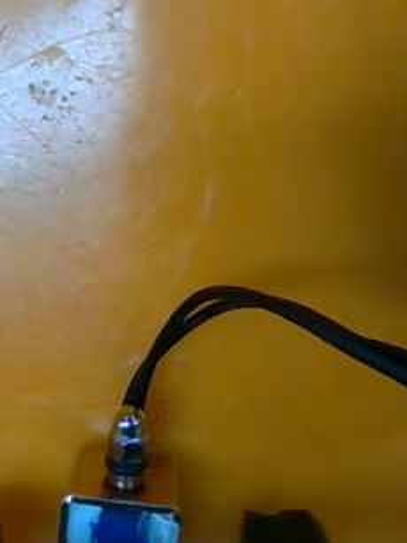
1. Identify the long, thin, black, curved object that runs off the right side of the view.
It is a black cable that looks like two strands running together.
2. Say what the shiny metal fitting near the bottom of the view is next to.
The metal fitting is next to a small box with a blue and white top.
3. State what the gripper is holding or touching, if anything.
The gripper can't be clearly made out, and nothing is plainly seen being held.
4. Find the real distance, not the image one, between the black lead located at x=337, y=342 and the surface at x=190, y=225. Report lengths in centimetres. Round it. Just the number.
3
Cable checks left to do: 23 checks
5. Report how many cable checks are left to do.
There are 23 cable checks left to do.
